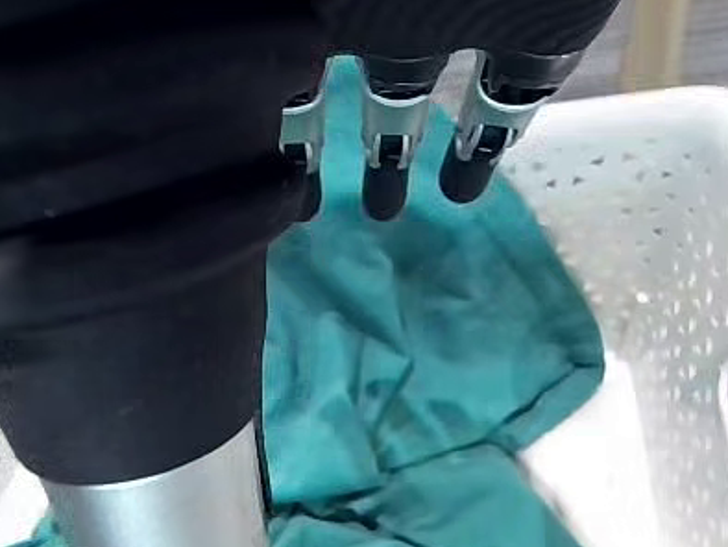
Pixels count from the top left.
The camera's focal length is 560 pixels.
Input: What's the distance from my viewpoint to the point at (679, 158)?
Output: Looks like 219 mm.
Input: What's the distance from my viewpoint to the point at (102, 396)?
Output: Looks like 59 mm.
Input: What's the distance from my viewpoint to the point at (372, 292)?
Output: Looks like 250 mm.
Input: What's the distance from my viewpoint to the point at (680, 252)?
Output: Looks like 236 mm.
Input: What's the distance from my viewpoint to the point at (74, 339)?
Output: Looks like 55 mm.
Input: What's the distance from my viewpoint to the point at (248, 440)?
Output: Looks like 72 mm.
